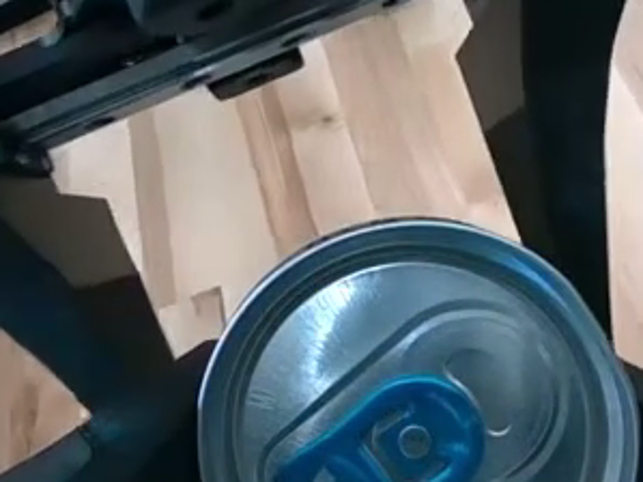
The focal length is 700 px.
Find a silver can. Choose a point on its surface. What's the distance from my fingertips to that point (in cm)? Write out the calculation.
Where the fingertips would meet: pixel (401, 373), depth ≈ 11.0 cm
Silver can: pixel (420, 405), depth ≈ 8.1 cm
Ahead = object depth - fingertip depth = 8.1 - 11.0 = -2.9 cm
Right of the fingertips ≈ 0.0 cm
Down from the fingertips ≈ -0.1 cm
Straight-line distance = sqrt(ahead^2 + right^2 + down^2) = sqrt((-2.9)^2 + 0.0^2 + (-0.1)^2) = 2.9 cm
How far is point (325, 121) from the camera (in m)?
0.381
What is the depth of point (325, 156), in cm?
37.2
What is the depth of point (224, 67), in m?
0.129
